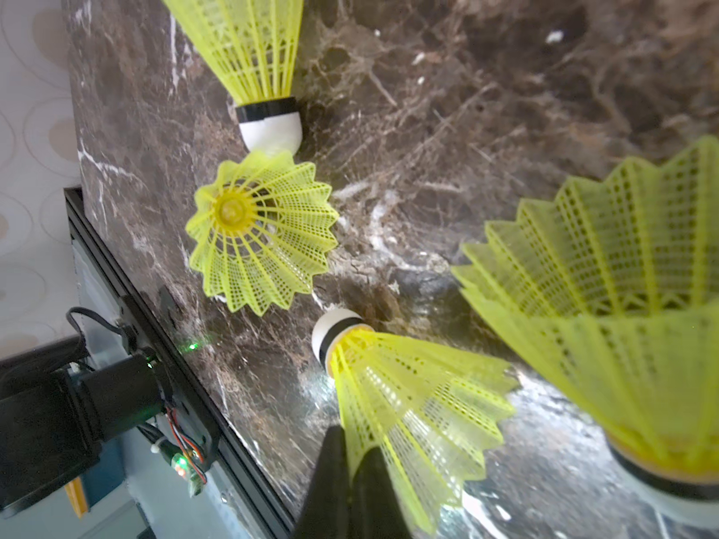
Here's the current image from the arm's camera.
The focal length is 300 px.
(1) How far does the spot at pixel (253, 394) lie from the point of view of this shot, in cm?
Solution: Roughly 22.7 cm.
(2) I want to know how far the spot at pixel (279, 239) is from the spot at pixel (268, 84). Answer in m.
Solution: Roughly 0.068 m.
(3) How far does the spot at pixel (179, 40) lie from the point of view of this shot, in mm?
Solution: 184 mm or so.
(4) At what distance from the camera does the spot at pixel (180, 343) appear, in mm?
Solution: Its depth is about 293 mm.
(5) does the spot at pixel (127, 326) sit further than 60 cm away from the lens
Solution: no
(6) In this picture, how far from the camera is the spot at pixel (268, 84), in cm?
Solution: I'd estimate 12.0 cm.
